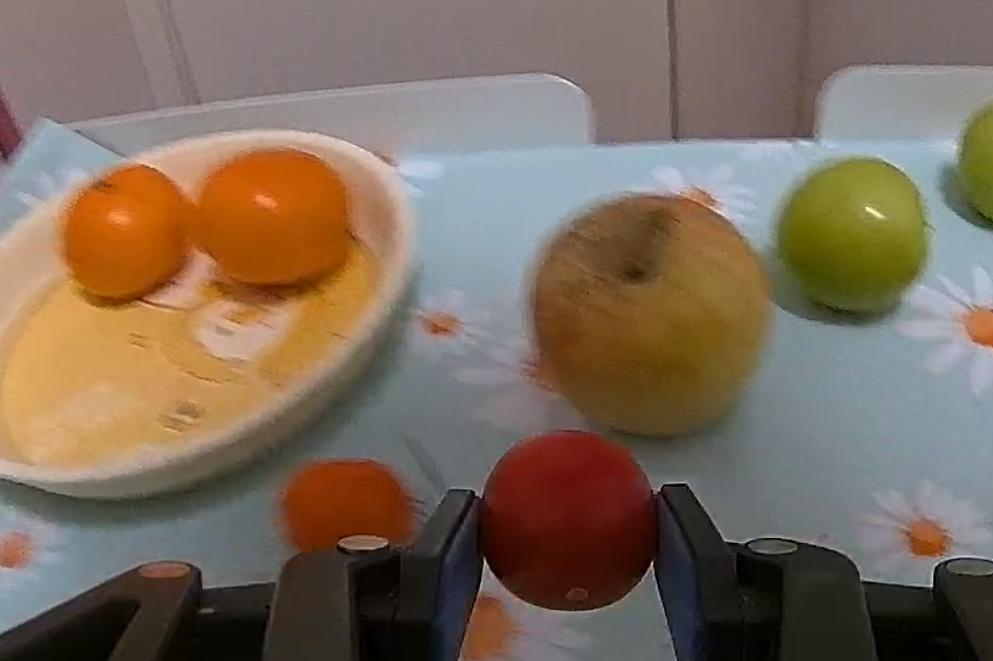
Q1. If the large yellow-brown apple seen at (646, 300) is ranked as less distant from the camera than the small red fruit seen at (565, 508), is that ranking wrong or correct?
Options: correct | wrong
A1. wrong

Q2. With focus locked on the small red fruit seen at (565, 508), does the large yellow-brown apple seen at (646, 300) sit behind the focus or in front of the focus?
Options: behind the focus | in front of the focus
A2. behind the focus

